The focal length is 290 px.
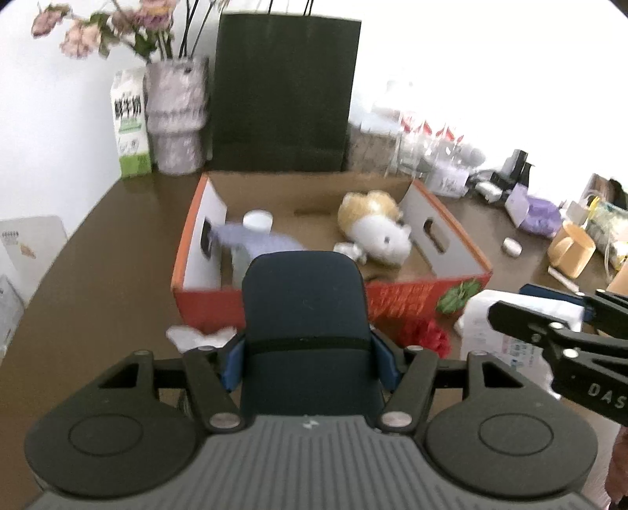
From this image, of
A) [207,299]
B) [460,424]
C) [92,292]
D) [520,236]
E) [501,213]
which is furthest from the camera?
[501,213]

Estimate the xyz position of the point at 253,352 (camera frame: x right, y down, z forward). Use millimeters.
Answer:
(-27, 41, 129)

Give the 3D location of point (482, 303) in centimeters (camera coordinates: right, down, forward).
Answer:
(11.2, 2.7, 16.9)

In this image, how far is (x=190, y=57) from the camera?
39.3cm

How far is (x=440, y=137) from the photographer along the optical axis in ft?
1.941

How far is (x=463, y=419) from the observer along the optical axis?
54mm

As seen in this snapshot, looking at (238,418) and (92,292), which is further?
(92,292)

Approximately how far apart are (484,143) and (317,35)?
48.5cm

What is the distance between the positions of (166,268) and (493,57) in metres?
0.839

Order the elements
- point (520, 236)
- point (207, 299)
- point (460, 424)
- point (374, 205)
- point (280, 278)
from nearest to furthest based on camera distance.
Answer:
point (460, 424), point (280, 278), point (207, 299), point (374, 205), point (520, 236)

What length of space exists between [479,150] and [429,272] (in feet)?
1.455

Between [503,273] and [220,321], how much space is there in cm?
42.7

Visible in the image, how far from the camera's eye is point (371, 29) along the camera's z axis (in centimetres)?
46.8

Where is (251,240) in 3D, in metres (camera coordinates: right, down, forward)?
(-0.063, -0.024, 0.304)

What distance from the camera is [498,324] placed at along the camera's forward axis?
147 mm

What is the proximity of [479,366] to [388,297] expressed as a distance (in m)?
0.192

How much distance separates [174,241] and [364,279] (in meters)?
0.266

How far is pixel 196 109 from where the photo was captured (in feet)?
1.534

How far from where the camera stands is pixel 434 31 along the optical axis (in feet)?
1.518

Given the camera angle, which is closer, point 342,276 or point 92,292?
point 342,276

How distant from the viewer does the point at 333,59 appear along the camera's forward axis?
0.423m

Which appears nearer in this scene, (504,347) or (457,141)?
(504,347)

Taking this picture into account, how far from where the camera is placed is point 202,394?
6.9 centimetres
